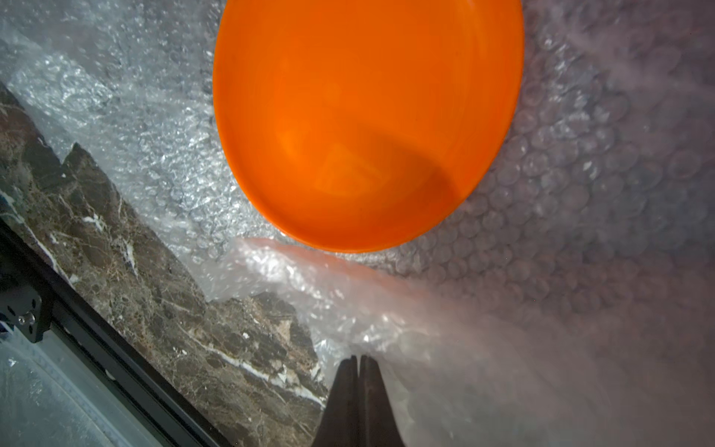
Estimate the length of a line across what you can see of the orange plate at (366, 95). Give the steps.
Real span ≈ 13.4 cm
Edge pixels: (218, 126), (508, 126)
Span in pixels = 508 - 218 = 290 px
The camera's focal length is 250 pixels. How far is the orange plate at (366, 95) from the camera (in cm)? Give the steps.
Depth = focal length * real span / span in pixels = 250 * 13.4 / 290 = 11.6 cm
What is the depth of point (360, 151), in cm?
12.7
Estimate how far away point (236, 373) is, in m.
0.20
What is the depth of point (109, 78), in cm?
17.7
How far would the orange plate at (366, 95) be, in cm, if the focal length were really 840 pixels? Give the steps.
Depth = focal length * real span / span in pixels = 840 * 13.4 / 290 = 38.8 cm
